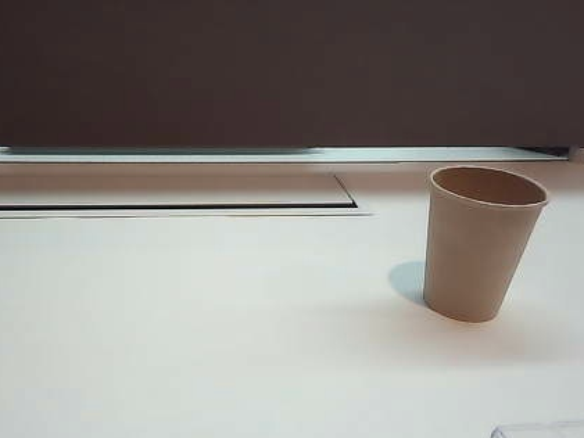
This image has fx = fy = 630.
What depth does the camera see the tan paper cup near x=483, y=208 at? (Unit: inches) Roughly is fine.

16 in

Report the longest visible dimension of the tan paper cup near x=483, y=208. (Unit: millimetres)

109 mm

